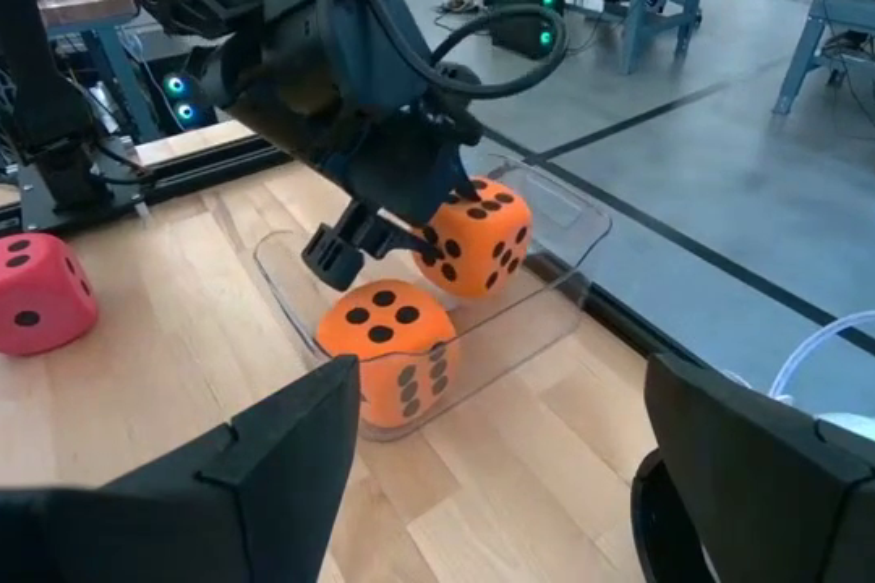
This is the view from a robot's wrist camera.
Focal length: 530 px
Q1. gap between jaw tips and the container located at column 514, row 323, in m? Format: JSON
A1. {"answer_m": 0.296}

